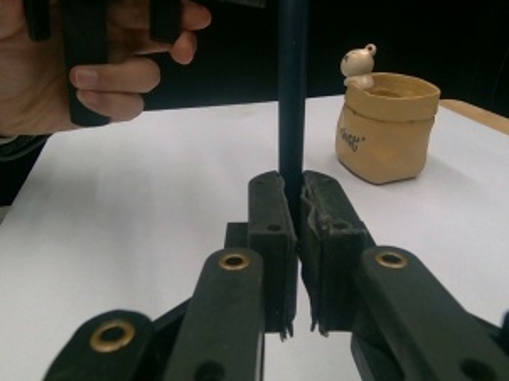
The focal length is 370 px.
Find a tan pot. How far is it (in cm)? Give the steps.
Position in the image: (386, 117)
Edge pixels: (338, 118), (429, 138)
Span in pixels = sqrt((429 - 338)^2 + (138 - 118)^2) = 93 px
Actual span: about 7.6 cm
Distance from the camera = focal length * actual span / span in pixels = 370 * 7.6 / 93 = 30.2 cm
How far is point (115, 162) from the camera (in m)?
0.349
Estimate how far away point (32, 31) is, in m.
0.170
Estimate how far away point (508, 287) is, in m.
0.210
